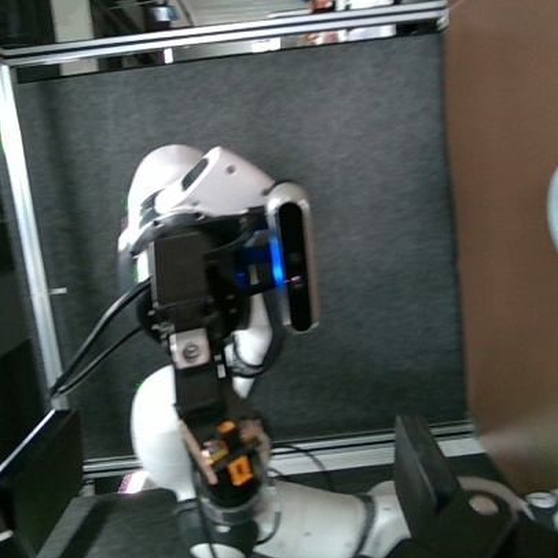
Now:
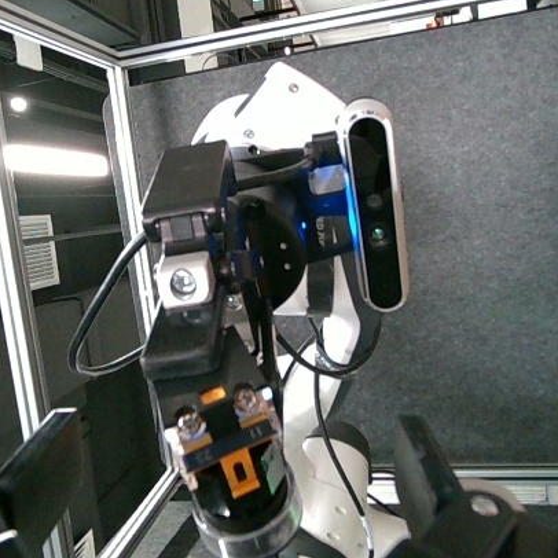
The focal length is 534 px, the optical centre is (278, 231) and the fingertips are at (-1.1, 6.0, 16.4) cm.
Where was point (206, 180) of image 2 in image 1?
[196, 274]
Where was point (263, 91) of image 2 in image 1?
[208, 173]
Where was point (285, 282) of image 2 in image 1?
[232, 322]
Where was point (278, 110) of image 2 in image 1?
[218, 187]
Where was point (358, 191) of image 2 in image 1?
[284, 254]
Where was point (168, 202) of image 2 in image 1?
[174, 294]
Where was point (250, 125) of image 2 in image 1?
[197, 197]
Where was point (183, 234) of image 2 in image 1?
[186, 316]
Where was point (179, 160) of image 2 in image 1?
[171, 253]
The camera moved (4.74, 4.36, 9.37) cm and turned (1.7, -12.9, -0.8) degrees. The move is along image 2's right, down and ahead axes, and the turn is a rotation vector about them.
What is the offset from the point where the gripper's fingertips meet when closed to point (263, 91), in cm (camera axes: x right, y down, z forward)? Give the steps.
Match in image 1: (208, 173)
Lens distortion: small
Without the rotation = (208, 173) rotated by (-1.7, 12.9, 0.8) degrees = (330, 189)
Shift in y = 189 − 91 = 98 px
Pixels from centre = 189 − 231 = -42 px
Depth = (focal length × move down − pixels from centre × move ahead) ÷ shift = (534 × 4.36 − (-42) × 9.37) ÷ 98 = (2328.24 − (-393.54)) ÷ 98 = 2721.78 ÷ 98 = 27.8 cm
Right of the camera = (x − centre x) × depth ÷ focal length = (263 − 278) × 27.8 ÷ 534 = -0.8 cm
Down from the camera = (y − centre y) × depth ÷ focal length = (91 − 231) × 27.8 ÷ 534 = -7.3 cm
From the fingertips = (right, down, depth) − fingertips = (-0.8, -7.3, 27.8) − (-1.1, 6.0, 16.4) = (0.3, -13.3, 11.4) cm
Is that point where the fingertips would close? no
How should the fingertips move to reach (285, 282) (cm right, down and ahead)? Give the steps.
Match in image 1: (232, 322)
Lens distortion: small
Without the rotation = (232, 322) rotated by (-1.7, 12.9, 0.8) degrees = (352, 339)
Shift in x = 352 − 285 = 67 px
Pixels from centre = 352 − 278 = 74 px
Depth = (focal length × move right − pixels from centre × move ahead) ÷ shift = (534 × 4.74 − 74 × 9.37) ÷ 67 = (2531.16 − 693.38) ÷ 67 = 1837.78 ÷ 67 = 27.4 cm
Right of the camera = (x − centre x) × depth ÷ focal length = (285 − 278) × 27.4 ÷ 534 = 0.4 cm
Down from the camera = (y − centre y) × depth ÷ focal length = (282 − 231) × 27.4 ÷ 534 = 2.6 cm
From the fingertips = (right, down, depth) − fingertips = (0.4, 2.6, 27.4) − (-1.1, 6.0, 16.4) = (1.5, -3.4, 11.0) cm
Is that point where the fingertips would close? no
